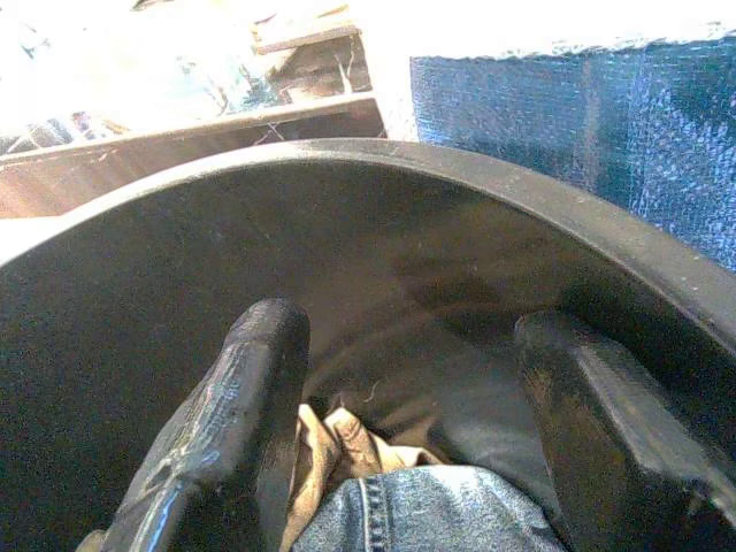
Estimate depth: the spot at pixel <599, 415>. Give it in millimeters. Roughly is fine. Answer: 68mm
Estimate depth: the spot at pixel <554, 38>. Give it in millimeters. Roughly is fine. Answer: 157mm
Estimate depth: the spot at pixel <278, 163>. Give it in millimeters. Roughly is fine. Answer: 145mm
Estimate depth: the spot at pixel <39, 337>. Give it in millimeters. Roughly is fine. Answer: 193mm
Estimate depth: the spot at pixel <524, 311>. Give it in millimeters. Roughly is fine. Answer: 121mm
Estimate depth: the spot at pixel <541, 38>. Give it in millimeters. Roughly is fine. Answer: 159mm
